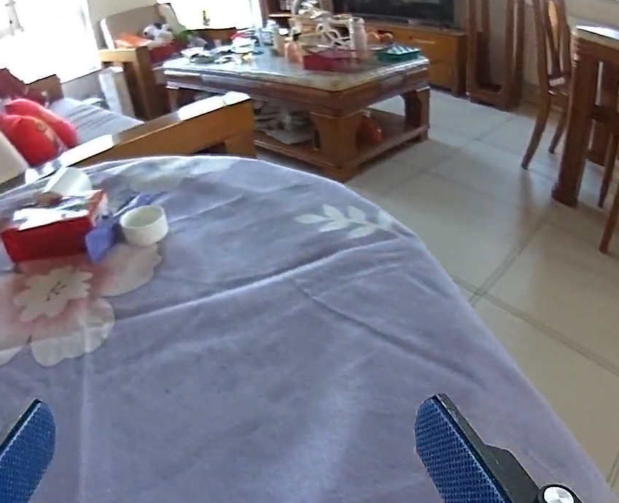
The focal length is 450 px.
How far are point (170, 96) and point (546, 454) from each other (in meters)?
2.79

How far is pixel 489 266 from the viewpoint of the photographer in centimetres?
142.1

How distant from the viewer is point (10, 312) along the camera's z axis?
10.00 inches

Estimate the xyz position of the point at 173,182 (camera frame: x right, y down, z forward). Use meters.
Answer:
(-0.118, -0.062, 0.383)

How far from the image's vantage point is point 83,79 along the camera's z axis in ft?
9.47

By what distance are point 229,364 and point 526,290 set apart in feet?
4.34

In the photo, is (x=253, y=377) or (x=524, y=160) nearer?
(x=253, y=377)

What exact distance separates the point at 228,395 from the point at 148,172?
280 mm

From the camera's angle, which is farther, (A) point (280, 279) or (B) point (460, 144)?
(B) point (460, 144)

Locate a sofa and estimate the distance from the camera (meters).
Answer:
[180,129], 1.084 meters

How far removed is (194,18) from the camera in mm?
3398

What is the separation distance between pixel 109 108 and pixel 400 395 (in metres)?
3.23

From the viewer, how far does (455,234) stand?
1.58 meters

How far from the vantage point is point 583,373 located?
102.6 cm

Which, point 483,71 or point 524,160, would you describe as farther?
point 483,71

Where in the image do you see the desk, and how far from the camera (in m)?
[265, 377], 0.204 m

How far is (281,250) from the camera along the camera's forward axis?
288mm

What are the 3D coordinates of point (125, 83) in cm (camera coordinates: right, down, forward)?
(-121.7, -118.5, 275.5)

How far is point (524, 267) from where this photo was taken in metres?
1.40
